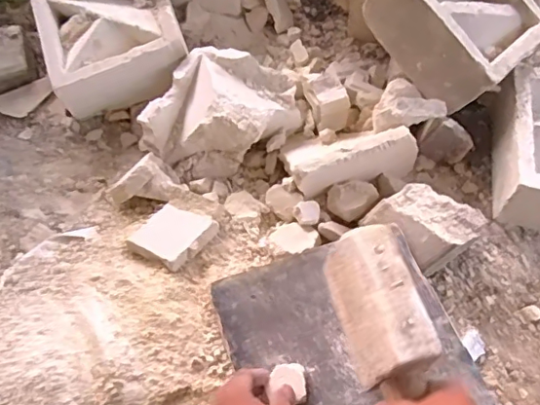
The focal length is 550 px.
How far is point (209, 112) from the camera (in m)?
0.761
